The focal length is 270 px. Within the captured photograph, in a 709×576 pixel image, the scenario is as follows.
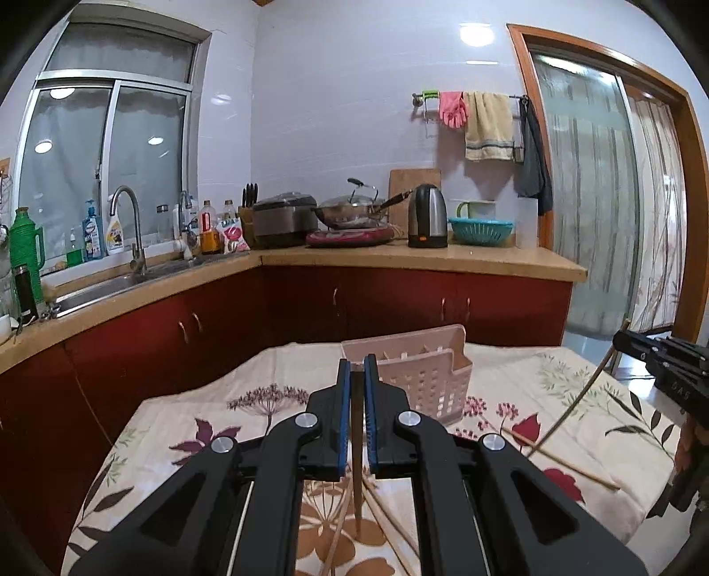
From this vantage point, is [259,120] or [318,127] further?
[259,120]

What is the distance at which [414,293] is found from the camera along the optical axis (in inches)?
32.37

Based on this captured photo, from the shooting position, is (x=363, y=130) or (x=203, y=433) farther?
(x=363, y=130)

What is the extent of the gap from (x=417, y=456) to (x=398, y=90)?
1.569 meters

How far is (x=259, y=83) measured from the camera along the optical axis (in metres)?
1.380

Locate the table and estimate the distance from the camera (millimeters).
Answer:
(186, 426), 373 millimeters

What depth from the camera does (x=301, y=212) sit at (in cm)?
114.3

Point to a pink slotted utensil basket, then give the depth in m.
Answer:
[414, 375], 0.332 m

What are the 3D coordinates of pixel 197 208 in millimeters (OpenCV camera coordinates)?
(-808, -456, 1161)

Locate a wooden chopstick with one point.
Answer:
(357, 465)

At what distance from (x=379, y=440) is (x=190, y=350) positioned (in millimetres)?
847

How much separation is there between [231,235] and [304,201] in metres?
0.380

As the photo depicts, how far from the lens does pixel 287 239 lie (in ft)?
3.701

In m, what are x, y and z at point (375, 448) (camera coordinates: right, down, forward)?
(0.005, 0.040, 0.065)

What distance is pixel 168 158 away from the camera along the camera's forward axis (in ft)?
3.786

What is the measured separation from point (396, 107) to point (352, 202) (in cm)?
67.8

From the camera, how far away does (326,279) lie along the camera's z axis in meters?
0.937

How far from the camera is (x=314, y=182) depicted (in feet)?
4.776

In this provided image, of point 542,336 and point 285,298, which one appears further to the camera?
point 285,298

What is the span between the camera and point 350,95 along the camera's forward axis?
47.81 inches
